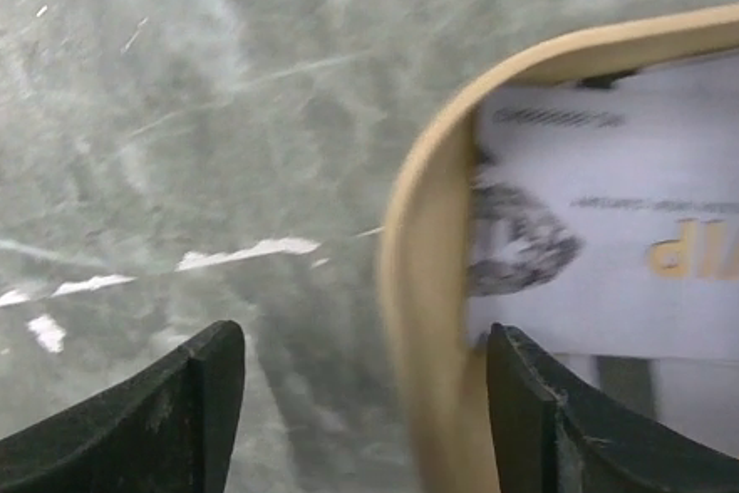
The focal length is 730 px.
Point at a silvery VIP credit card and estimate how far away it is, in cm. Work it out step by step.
Pixel: (682, 212)
Opposite edges: (674, 358), (695, 96)
Size in the image = √((695 - 674)² + (358 - 96)²) = 263 px
Real size ≈ 5.6 cm
Depth = focal length · real size / size in the image = 730 · 5.6 / 263 = 15.5 cm
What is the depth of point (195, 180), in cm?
15.4
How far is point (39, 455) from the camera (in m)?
0.080
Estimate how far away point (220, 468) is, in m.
0.129
